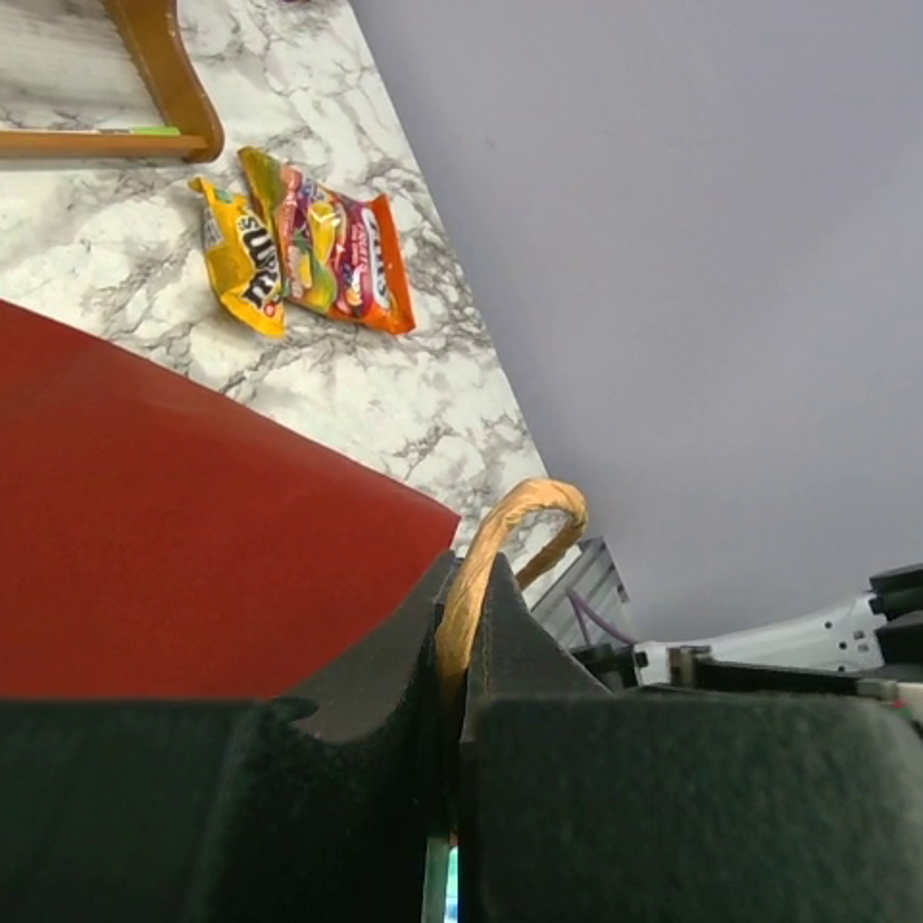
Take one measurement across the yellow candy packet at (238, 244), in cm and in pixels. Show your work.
Actual span ≈ 10.3 cm
Edge pixels: (229, 193), (255, 327)
Span in pixels = sqrt((255 - 229)^2 + (327 - 193)^2) = 136 px
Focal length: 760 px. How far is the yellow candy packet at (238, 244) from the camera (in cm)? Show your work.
Distance = focal length * actual span / span in pixels = 760 * 10.3 / 136 = 57.6 cm
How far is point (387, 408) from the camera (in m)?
0.684
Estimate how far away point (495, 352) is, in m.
0.880
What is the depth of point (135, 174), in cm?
52.3
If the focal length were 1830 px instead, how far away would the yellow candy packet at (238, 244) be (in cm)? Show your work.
Distance = focal length * actual span / span in pixels = 1830 * 10.3 / 136 = 138.6 cm
